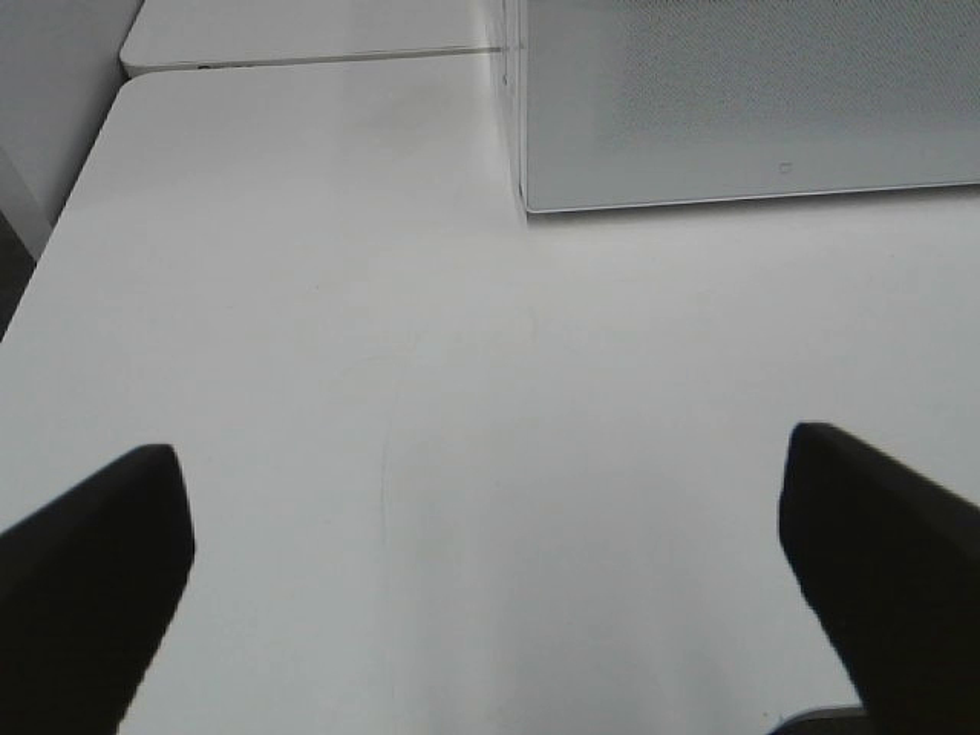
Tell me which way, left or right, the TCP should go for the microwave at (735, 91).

right

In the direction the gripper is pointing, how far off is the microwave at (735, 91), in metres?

roughly 0.380 metres

